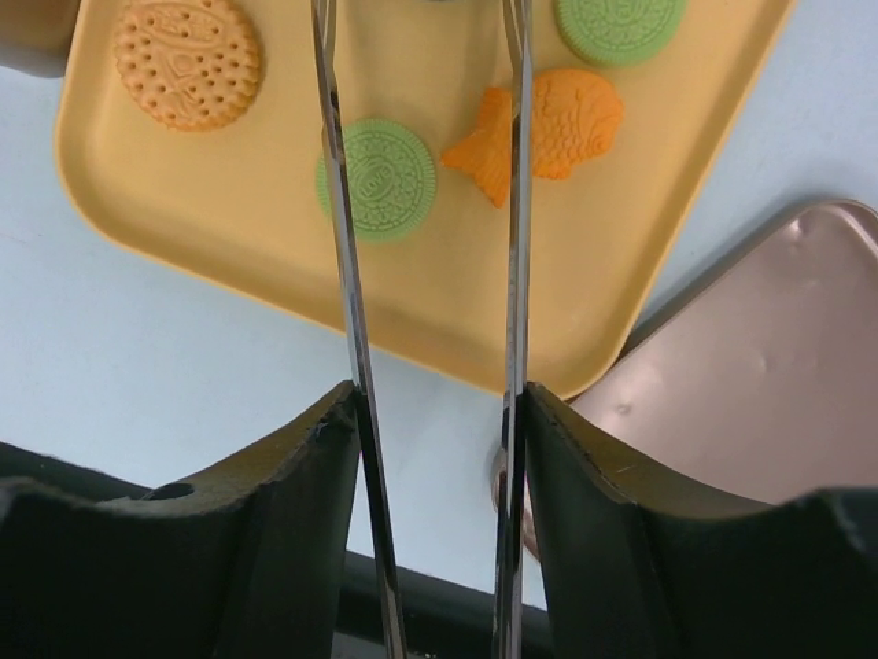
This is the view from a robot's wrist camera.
In image terms, which way, left or right, should the gripper shift to go from the round orange cookie at x=187, y=54 over to the fish-shaped orange cookie at x=578, y=106? right
Split the photo with one vertical cut so the fish-shaped orange cookie at x=578, y=106 and the round orange cookie at x=187, y=54 land in different parts: is the fish-shaped orange cookie at x=578, y=106 in the right or left part? right
